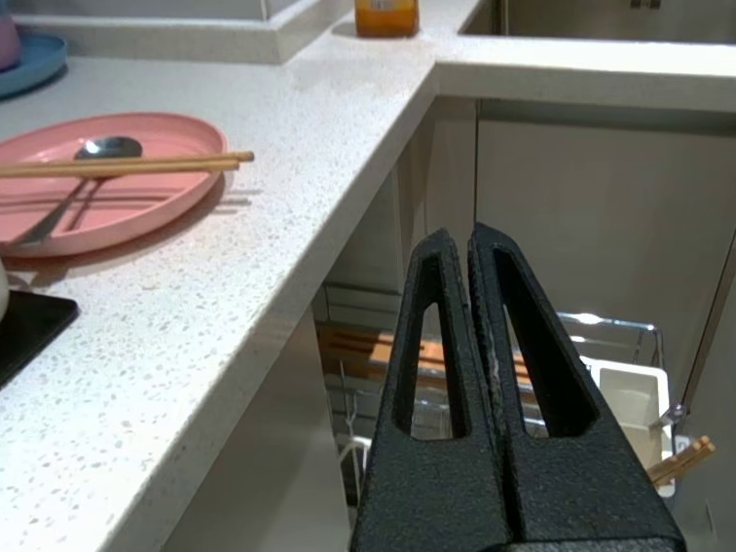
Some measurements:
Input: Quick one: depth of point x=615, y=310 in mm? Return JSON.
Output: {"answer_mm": 846}
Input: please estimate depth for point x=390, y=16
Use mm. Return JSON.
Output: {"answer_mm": 759}
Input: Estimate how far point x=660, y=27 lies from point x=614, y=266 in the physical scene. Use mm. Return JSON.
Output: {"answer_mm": 492}
